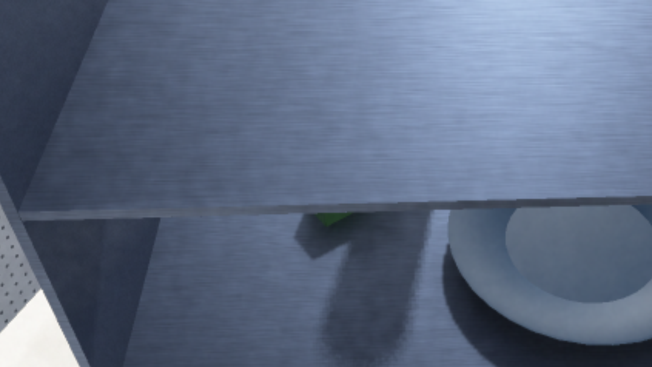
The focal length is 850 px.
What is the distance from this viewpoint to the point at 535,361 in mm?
551

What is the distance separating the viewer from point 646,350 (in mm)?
549

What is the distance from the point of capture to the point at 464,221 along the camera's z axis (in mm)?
629

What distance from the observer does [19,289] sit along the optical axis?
1142mm

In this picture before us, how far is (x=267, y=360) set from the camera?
0.573 meters

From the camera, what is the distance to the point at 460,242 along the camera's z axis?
2.009 feet
